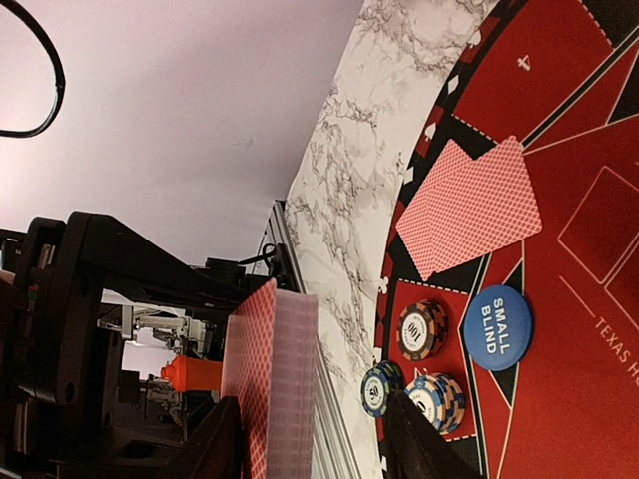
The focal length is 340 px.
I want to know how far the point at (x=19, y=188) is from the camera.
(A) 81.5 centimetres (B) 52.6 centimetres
(B) 52.6 centimetres
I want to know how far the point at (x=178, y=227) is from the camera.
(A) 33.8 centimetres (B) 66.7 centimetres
(B) 66.7 centimetres
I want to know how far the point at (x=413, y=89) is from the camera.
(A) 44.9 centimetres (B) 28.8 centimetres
(B) 28.8 centimetres
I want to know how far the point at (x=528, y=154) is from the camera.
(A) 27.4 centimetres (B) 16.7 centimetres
(B) 16.7 centimetres
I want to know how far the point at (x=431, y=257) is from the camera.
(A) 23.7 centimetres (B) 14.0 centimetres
(A) 23.7 centimetres
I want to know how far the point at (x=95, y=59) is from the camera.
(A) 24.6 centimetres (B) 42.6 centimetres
(B) 42.6 centimetres
